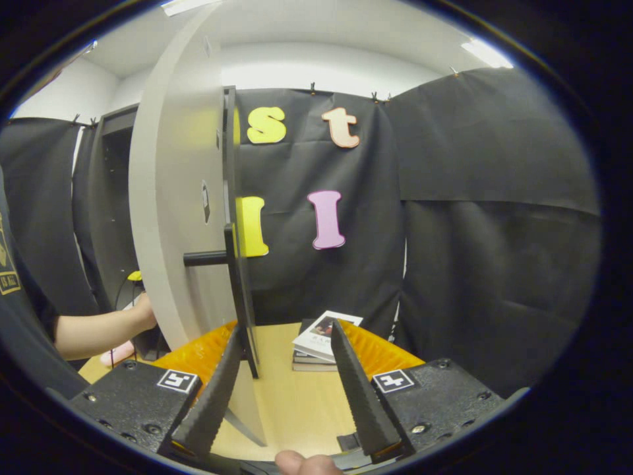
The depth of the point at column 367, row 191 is 1.060 m.
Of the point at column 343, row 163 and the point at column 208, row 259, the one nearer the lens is the point at column 208, row 259.
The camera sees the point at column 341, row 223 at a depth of 1.015 m.
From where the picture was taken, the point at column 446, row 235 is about 0.877 m away.
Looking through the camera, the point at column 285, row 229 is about 0.933 m away.
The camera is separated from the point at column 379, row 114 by 1.086 m.
